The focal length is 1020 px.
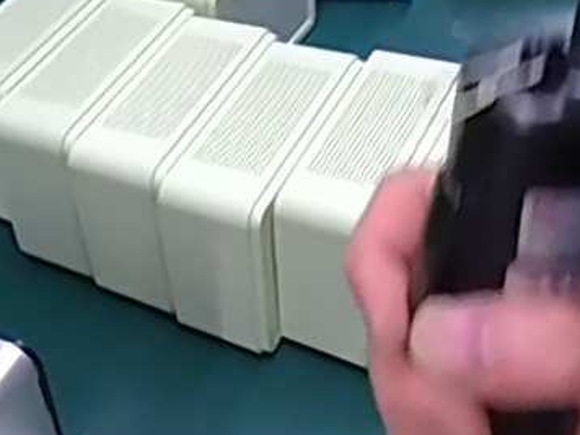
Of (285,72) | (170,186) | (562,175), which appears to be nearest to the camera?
(562,175)

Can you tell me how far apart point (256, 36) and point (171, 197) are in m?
0.12

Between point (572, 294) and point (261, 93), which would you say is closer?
point (572, 294)

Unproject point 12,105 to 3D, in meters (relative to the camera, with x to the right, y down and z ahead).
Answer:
(-0.141, -0.057, 0.511)

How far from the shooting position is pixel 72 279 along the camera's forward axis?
56.3 cm

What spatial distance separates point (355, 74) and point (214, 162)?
99 millimetres

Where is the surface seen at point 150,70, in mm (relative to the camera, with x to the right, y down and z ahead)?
(-73, -77, 532)

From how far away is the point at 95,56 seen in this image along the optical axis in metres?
0.54

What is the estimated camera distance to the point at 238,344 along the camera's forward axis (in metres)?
0.52

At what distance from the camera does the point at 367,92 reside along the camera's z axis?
52.2cm

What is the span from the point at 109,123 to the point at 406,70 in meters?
0.16

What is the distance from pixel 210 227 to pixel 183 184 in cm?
2.4

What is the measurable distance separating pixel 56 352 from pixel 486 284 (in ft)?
1.27

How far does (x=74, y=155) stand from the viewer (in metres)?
0.49

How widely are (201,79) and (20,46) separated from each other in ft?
0.34

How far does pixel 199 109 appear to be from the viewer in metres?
0.51

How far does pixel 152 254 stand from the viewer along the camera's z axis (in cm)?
51.1

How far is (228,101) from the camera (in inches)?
20.04

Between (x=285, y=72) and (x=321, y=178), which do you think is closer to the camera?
(x=321, y=178)

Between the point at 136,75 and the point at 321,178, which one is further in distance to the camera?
the point at 136,75

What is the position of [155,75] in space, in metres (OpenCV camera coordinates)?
(-0.070, -0.074, 0.528)

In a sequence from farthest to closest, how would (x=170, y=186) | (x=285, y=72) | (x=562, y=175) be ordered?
(x=285, y=72) > (x=170, y=186) > (x=562, y=175)

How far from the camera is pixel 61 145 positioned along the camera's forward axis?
1.625 ft
